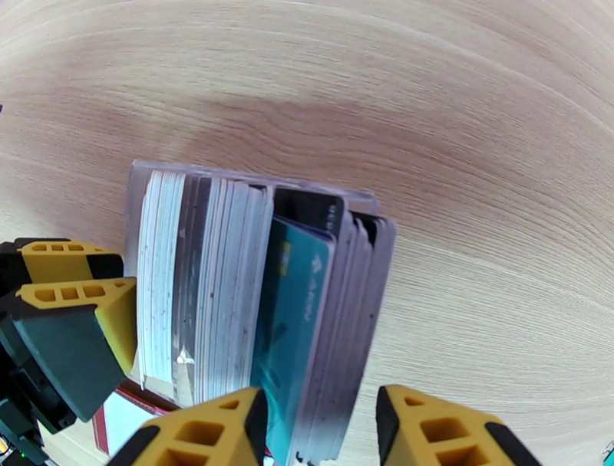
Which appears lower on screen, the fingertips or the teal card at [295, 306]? the fingertips
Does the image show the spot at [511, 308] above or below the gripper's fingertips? above
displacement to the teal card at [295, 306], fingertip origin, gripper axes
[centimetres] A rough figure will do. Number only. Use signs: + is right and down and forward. -1, -3, 1
